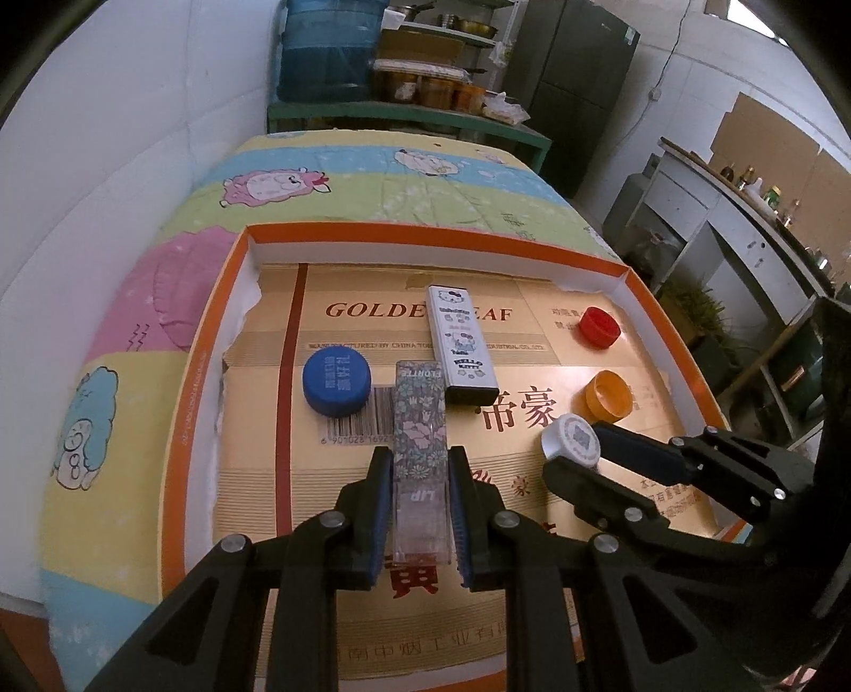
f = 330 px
Q1. I'd like to know the width of the blue cap.
A1. 0.028 m

Q2. I want to know how far the white Hello Kitty box @ (459, 344) is from the shallow orange-rimmed tray @ (181, 405).
A2. The distance is about 0.123 m.

Q3. If I'm looking through this camera, how far away is the blue cap?
A3. Roughly 0.127 m.

Q4. How broad is the floral lip-product box @ (419, 426)?
A4. Approximately 0.019 m.

Q5. What is the Euclidean distance between the cartoon-print quilt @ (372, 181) and the blue cap @ (336, 382)?
A5. The distance is about 0.268 m.

Q6. i need the depth for the shallow orange-rimmed tray
A6. I'd say 0.095 m.

